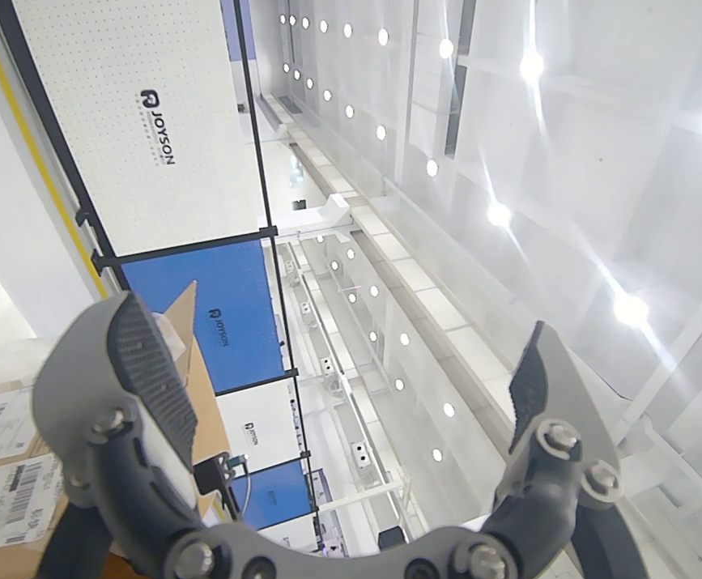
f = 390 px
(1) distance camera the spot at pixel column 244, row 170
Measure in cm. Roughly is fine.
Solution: 241 centimetres
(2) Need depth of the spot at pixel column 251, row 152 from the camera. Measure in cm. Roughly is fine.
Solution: 236 centimetres
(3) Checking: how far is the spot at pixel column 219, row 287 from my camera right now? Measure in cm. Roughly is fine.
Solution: 280 centimetres
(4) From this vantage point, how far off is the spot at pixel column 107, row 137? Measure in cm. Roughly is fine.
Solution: 204 centimetres
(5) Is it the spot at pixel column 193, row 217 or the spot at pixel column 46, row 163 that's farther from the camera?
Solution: the spot at pixel column 193, row 217
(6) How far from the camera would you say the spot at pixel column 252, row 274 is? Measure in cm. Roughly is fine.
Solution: 283 centimetres
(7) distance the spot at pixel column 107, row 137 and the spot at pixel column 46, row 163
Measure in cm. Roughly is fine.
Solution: 35 centimetres
